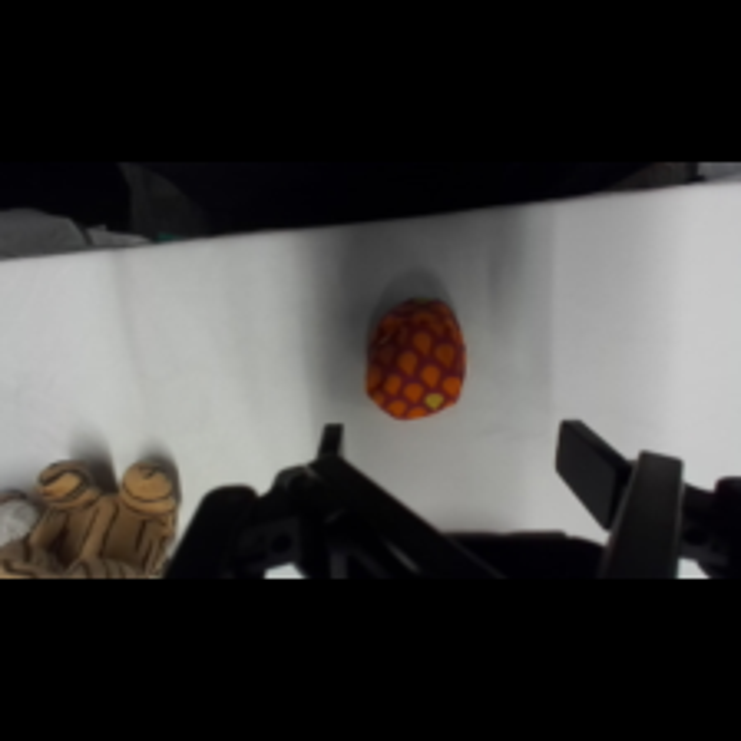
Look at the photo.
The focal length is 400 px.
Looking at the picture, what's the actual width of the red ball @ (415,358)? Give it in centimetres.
5.2 centimetres
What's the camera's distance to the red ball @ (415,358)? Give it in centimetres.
21.4 centimetres
